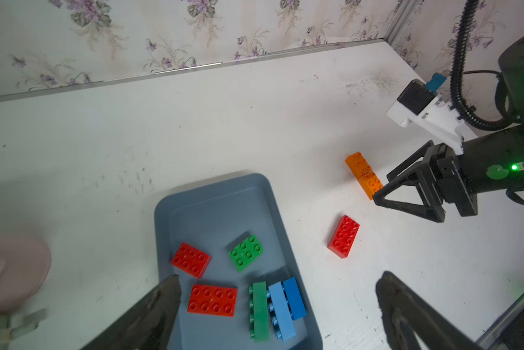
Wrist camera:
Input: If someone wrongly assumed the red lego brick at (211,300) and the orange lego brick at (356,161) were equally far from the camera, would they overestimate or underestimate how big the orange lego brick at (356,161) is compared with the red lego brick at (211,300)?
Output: underestimate
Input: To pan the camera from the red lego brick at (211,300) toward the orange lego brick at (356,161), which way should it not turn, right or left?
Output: left
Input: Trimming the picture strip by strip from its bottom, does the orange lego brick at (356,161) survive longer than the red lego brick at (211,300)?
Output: yes
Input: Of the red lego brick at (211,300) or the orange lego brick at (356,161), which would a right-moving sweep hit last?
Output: the orange lego brick
